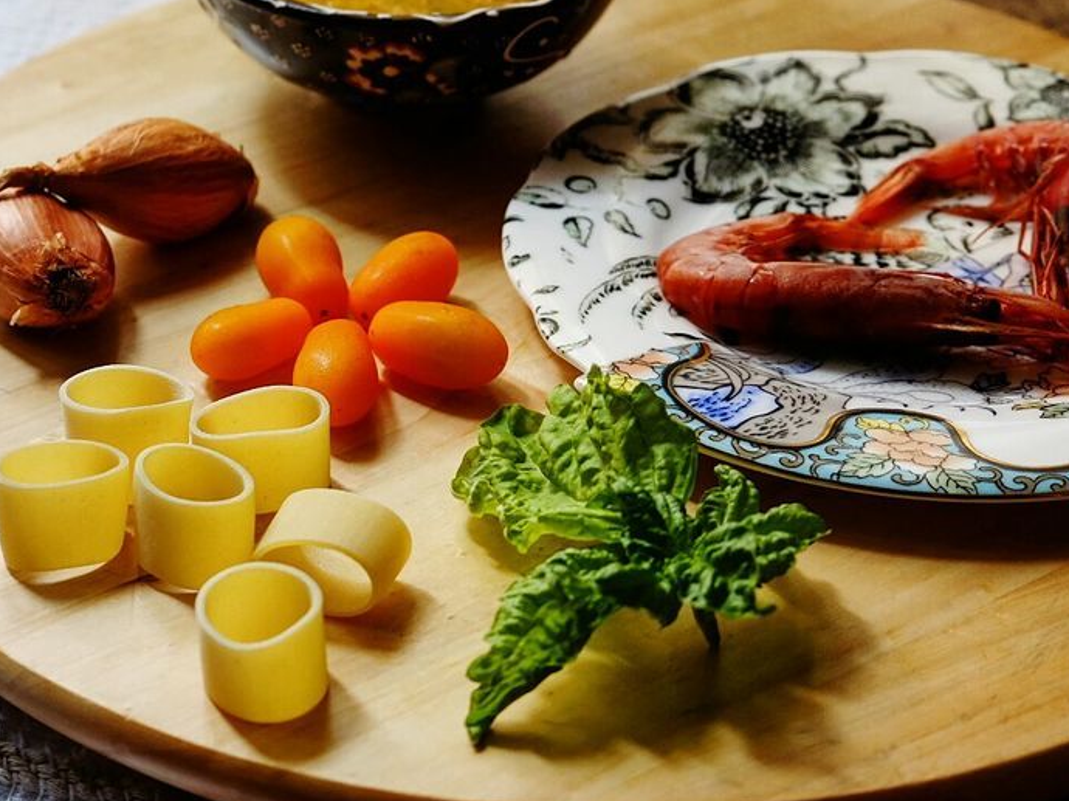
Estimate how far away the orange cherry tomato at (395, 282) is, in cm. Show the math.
Edges: (348, 293), (458, 256)
Physical span: about 2.6 cm
Apparent span = sqrt((458 - 348)^2 + (293 - 256)^2) = 116 px
Focal length: about 2760 px
Depth = focal length * physical span / apparent span = 2760 * 2.6 / 116 = 61.9 cm
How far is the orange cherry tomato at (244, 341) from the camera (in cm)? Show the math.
Edges: (190, 355), (314, 323)
Physical span: about 2.8 cm
Apparent span = sqrt((314 - 190)^2 + (355 - 323)^2) = 128 px
Depth = focal length * physical span / apparent span = 2760 * 2.8 / 128 = 60.4 cm
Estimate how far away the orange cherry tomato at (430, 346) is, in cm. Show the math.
Edges: (370, 346), (509, 346)
Physical span: about 3.0 cm
Apparent span = 509 - 370 = 139 px
Depth = focal length * physical span / apparent span = 2760 * 3.0 / 139 = 59.6 cm
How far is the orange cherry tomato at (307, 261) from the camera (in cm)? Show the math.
Edges: (312, 217), (312, 318)
Physical span: about 2.3 cm
Apparent span = 318 - 217 = 101 px
Depth = focal length * physical span / apparent span = 2760 * 2.3 / 101 = 62.9 cm
